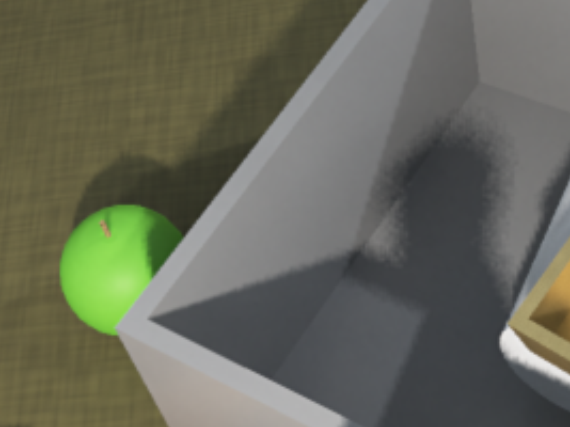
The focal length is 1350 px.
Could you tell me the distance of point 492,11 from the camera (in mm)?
651

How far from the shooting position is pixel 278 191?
558mm

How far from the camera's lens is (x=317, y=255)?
61.0 centimetres

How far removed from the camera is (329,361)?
2.022 feet

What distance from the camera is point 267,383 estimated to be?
479mm

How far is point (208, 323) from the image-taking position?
0.547 metres

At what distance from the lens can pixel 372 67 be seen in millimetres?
590
